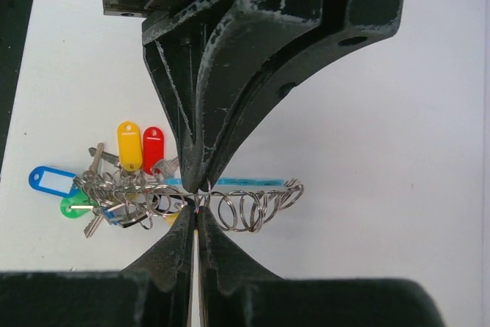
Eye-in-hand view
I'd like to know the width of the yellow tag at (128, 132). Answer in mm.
23 millimeters
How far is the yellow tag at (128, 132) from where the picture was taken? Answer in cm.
31.2 centimeters
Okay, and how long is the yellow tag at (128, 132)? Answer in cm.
5.0 centimeters
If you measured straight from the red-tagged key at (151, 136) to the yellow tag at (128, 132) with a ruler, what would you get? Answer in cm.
2.4 centimeters
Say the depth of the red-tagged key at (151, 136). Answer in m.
0.321 meters
